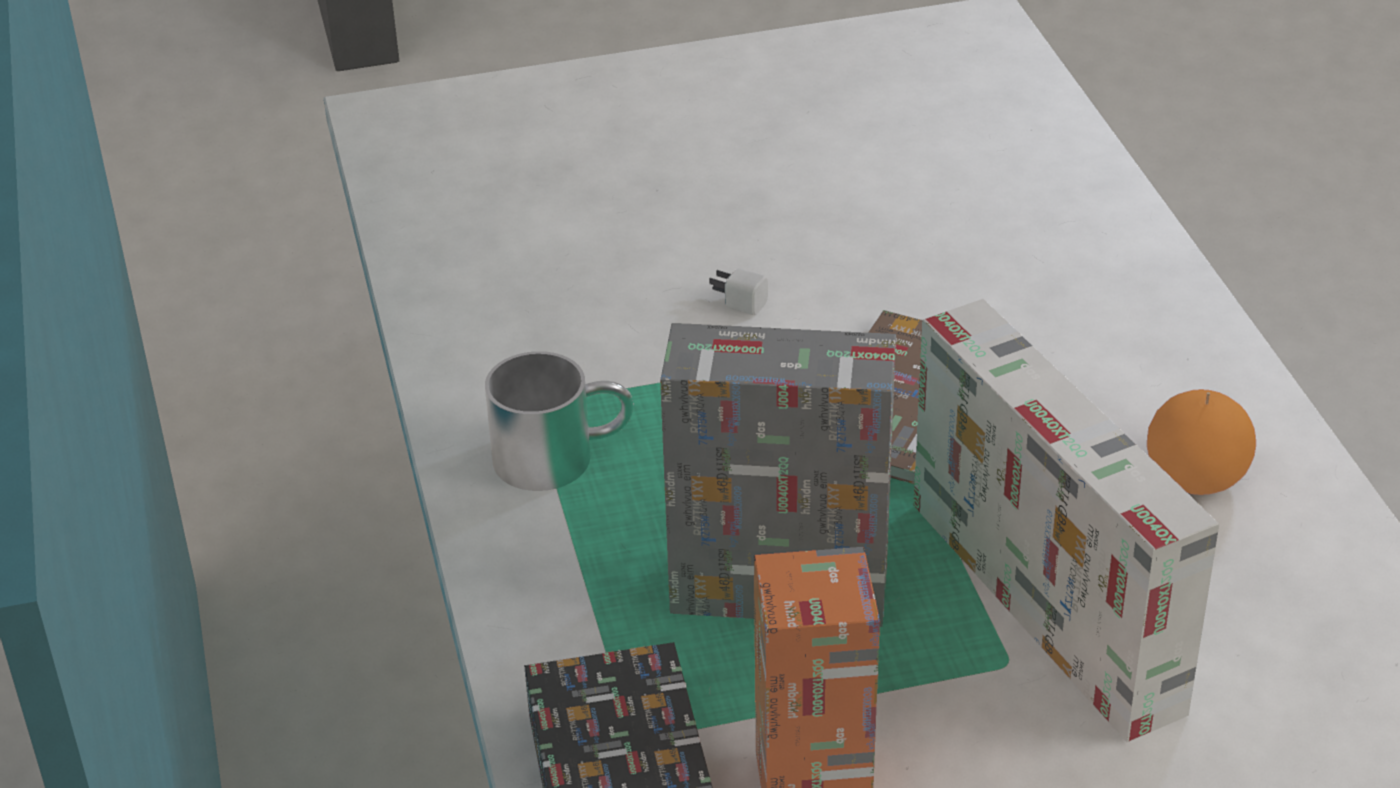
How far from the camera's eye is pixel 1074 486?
5.076ft

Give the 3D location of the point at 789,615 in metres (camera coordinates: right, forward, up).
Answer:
(0.055, 1.434, -0.137)

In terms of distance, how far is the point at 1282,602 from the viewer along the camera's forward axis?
169.7cm

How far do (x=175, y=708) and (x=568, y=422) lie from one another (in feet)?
1.353

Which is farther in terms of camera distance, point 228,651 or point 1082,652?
point 228,651

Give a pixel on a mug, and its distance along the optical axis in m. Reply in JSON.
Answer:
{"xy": [550, 434], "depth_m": 1.776}

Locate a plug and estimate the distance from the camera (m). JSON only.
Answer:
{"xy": [742, 290], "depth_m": 1.964}

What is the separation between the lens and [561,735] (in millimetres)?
1541

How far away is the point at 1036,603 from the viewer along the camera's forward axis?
1.650 meters

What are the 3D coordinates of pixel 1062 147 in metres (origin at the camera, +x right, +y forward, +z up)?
(0.339, 2.171, 0.230)

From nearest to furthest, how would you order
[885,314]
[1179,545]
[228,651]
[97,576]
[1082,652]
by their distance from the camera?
1. [97,576]
2. [1179,545]
3. [1082,652]
4. [885,314]
5. [228,651]

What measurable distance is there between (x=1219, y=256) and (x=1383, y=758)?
156.9 centimetres

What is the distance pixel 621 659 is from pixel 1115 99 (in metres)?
1.995

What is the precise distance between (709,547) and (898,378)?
30.5 centimetres

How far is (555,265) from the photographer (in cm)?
204.2

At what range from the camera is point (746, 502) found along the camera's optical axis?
5.325 feet

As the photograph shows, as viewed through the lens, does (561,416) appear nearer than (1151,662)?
No

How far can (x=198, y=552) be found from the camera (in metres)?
2.666

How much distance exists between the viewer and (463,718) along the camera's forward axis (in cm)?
245.7
